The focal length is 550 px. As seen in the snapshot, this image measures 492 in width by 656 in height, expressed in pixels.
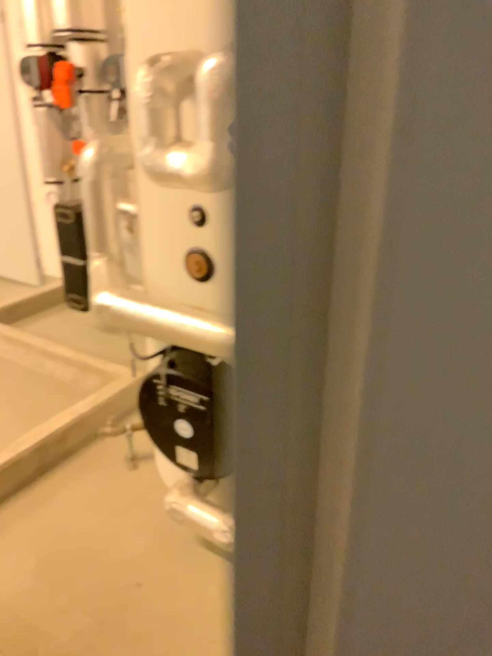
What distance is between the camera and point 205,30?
1.31 metres

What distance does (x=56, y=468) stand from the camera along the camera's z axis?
6.98 feet

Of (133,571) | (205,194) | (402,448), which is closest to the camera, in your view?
(402,448)

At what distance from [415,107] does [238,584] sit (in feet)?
0.53

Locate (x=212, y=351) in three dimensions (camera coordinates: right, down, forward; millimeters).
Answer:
(-83, 78, 1419)

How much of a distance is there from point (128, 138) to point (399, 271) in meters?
1.68

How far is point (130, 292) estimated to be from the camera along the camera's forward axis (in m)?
1.59

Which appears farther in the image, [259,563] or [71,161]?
[71,161]

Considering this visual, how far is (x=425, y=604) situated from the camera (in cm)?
14

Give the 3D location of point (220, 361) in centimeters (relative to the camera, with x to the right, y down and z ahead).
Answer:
(-7, 12, 158)

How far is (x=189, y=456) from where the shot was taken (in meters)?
1.74

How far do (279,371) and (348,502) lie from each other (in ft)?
0.14

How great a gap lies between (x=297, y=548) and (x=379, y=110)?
0.14 m

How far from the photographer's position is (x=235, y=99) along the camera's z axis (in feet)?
3.45

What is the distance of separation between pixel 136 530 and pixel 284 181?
1.89 m

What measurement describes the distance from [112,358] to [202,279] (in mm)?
1480

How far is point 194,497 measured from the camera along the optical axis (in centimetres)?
174

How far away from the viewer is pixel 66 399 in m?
2.59

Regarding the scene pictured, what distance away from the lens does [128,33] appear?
1.55 m

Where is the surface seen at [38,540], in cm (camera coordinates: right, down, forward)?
(-67, 72, 180)

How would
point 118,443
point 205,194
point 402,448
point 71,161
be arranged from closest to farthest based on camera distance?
1. point 402,448
2. point 205,194
3. point 118,443
4. point 71,161

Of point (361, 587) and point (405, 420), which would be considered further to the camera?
point (361, 587)

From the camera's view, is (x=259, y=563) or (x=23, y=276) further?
(x=23, y=276)
